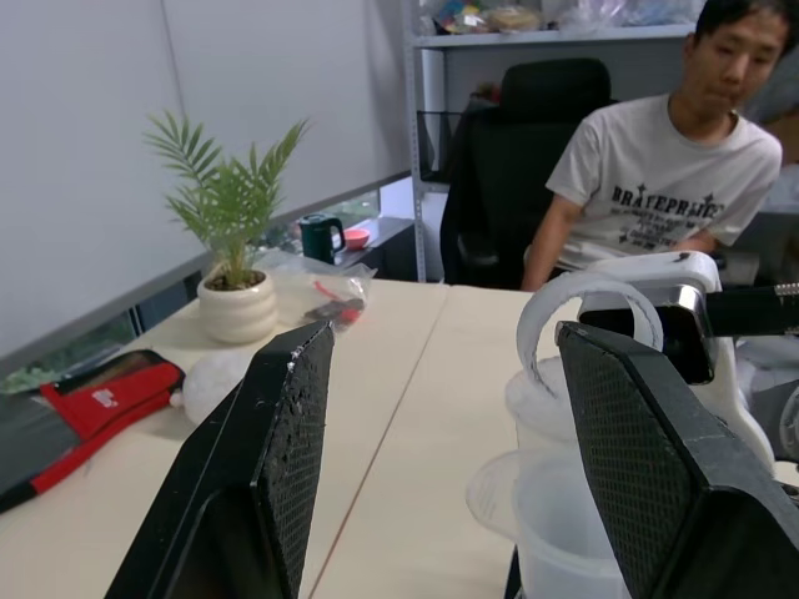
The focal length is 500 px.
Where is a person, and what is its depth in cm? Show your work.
Position in the image: (662, 175)
Edges: (619, 103), (743, 231)
Apparent size = √((743 - 619)² + (231 - 103)²) = 178 px
Actual size ≈ 41.7 cm
Distance from the camera = focal length × actual size / apparent size = 500 × 41.7 / 178 = 117.1 cm
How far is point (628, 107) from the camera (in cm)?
108.7
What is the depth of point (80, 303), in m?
0.74
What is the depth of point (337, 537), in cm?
36.3
